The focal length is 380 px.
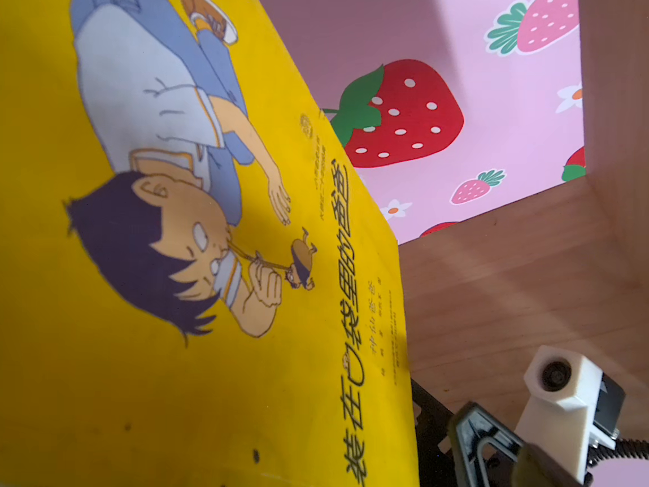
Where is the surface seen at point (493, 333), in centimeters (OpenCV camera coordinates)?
(15.3, 7.6, 34.0)

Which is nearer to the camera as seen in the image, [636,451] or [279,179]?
[279,179]

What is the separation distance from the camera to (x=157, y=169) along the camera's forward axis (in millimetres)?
87

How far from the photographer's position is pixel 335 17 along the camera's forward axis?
1.175 feet

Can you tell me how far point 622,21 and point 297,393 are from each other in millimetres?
205

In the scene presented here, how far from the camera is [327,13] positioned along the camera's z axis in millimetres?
354

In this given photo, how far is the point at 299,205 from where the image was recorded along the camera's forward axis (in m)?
0.146

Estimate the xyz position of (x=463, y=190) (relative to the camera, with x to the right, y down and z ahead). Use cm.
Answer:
(23.5, -8.3, 63.9)

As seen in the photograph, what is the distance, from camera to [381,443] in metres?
0.153

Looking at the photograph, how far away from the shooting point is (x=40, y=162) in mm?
65

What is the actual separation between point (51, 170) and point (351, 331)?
0.386ft

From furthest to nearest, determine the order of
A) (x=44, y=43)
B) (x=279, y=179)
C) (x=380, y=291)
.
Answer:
(x=380, y=291)
(x=279, y=179)
(x=44, y=43)

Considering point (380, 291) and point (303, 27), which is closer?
point (380, 291)

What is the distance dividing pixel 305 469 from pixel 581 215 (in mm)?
336

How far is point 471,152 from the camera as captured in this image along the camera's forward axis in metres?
0.558

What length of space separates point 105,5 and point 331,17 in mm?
314

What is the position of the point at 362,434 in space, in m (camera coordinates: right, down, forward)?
(0.015, 0.068, 0.143)

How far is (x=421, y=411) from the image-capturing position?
26.1 centimetres

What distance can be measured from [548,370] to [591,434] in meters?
0.037

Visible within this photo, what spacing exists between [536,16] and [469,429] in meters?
0.394

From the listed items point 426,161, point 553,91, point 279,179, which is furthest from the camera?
point 426,161

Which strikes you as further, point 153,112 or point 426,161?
point 426,161

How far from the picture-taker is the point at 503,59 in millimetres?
424
